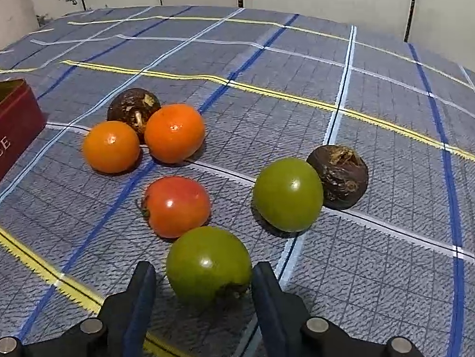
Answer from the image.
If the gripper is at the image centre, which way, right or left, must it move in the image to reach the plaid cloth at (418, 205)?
Right
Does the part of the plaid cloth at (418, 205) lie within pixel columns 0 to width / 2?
No
